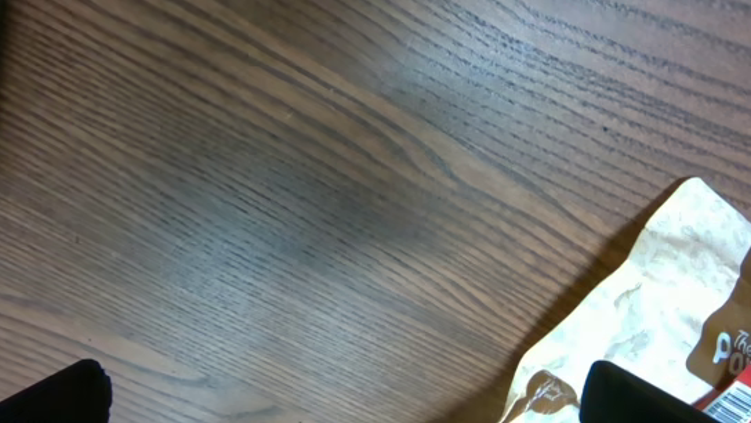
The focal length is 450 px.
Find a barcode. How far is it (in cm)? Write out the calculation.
Pixel: (740, 404)
Edge pixels: (723, 392), (750, 419)
Apparent size = √((750 - 723)² + (419 - 392)²) = 38 px
Physical size ≈ 1.6 cm
Depth = focal length × physical size / apparent size = 450 × 1.6 / 38 = 18.9 cm
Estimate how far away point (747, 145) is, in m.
0.175
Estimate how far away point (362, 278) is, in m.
0.205
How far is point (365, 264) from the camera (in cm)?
20.2
